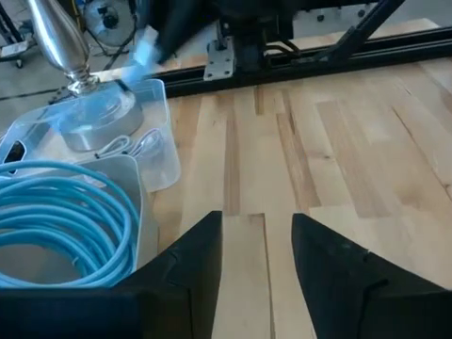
(1) On which side, left or right, of the fingers is the light blue coil?
Solution: I'm going with left.
(2) In the direction the gripper is pointing, how far off is the light blue coil?
Solution: I'd say 12.8 centimetres.
